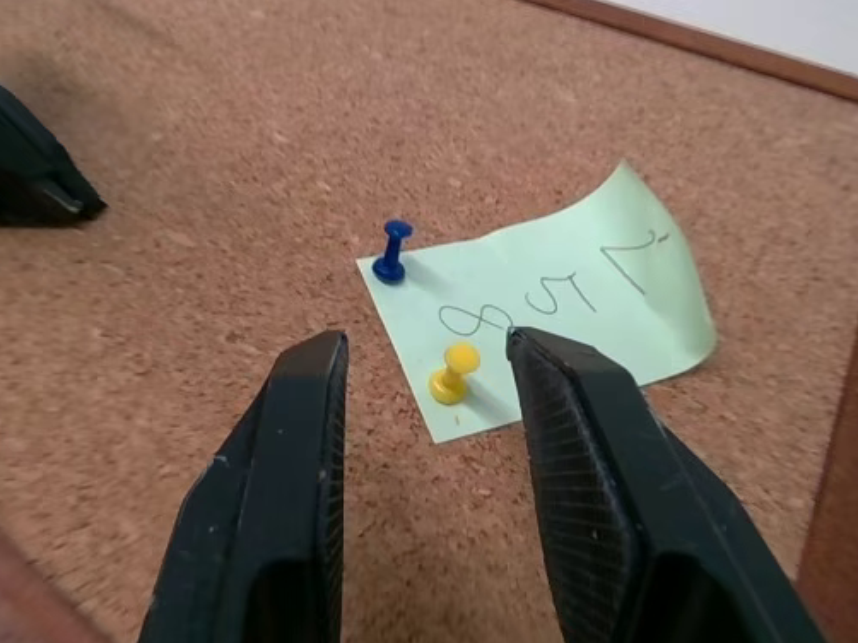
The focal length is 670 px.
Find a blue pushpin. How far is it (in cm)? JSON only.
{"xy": [390, 252], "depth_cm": 15.0}
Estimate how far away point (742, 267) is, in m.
0.164
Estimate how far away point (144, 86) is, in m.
0.211
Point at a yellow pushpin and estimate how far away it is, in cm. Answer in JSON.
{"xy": [455, 375], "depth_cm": 13.0}
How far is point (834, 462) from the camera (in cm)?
12.6
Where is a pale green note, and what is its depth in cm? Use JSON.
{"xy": [552, 310], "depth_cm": 15.1}
